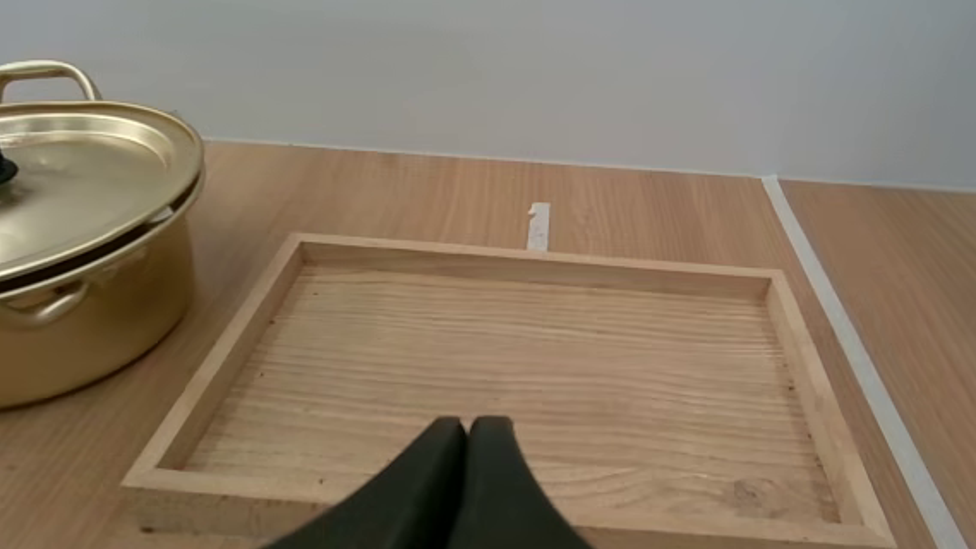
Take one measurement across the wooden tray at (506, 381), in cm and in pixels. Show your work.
Physical size ≈ 26.0 cm
Opposite edges: (192, 379), (847, 432)
Size in pixels = √((847 - 192)² + (432 - 379)²) = 657 px
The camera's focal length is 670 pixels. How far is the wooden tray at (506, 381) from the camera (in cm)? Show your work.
Distance = focal length · physical size / size in pixels = 670 · 26.0 / 657 = 26.5 cm
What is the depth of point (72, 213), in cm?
26.7
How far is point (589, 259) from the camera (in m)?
0.345
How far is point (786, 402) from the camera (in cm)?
29.2
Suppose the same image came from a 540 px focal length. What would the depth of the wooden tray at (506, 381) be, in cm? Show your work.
Distance = focal length · physical size / size in pixels = 540 · 26.0 / 657 = 21.4 cm
